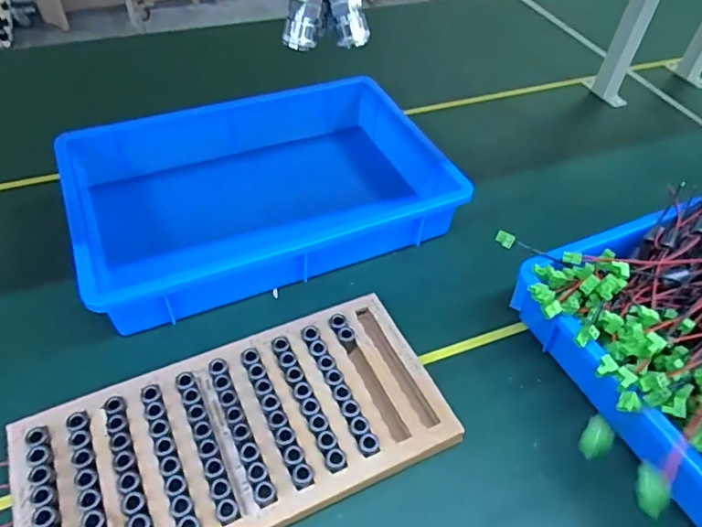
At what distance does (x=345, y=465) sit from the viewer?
44.0 cm

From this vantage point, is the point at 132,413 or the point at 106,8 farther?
the point at 106,8

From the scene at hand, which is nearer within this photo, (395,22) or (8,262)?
(8,262)

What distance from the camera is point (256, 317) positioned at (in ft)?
1.924

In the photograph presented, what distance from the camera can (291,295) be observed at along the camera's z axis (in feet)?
1.965

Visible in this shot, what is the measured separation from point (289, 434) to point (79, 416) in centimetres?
18.0

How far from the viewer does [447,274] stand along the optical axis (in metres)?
0.628

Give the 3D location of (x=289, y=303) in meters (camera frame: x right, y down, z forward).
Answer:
(-0.070, 0.045, 0.598)

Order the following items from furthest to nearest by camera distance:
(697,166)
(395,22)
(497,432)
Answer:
(395,22), (697,166), (497,432)

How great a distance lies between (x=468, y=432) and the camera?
49.6cm

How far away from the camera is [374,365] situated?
513 millimetres

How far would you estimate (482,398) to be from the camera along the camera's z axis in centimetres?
51.8

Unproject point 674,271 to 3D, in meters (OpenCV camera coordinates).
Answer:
(0.322, 0.008, 0.522)

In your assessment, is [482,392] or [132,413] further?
[482,392]

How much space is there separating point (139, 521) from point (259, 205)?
0.411 meters

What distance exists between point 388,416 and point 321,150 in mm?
432

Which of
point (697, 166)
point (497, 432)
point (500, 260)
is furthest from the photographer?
point (697, 166)

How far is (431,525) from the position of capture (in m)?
0.447

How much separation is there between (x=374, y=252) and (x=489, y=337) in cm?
16.4

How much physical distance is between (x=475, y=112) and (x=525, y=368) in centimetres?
49.9

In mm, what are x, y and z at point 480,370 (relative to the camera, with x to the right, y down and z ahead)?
(133, 109, 539)

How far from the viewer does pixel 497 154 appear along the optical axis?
813 mm

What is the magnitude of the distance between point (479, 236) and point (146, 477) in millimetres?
452
